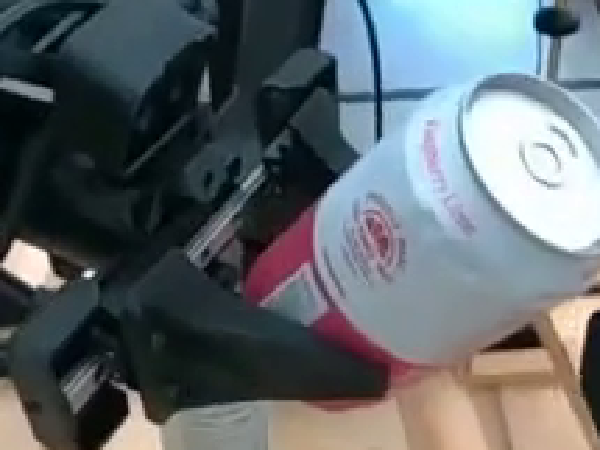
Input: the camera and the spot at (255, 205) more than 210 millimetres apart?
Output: Yes.
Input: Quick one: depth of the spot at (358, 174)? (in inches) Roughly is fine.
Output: About 10 inches.
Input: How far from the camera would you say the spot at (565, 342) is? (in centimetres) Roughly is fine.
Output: About 40 centimetres.
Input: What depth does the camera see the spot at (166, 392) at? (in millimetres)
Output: About 290 millimetres.
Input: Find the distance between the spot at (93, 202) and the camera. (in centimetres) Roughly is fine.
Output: About 31 centimetres.
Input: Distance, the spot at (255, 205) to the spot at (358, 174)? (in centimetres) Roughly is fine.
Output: About 8 centimetres.
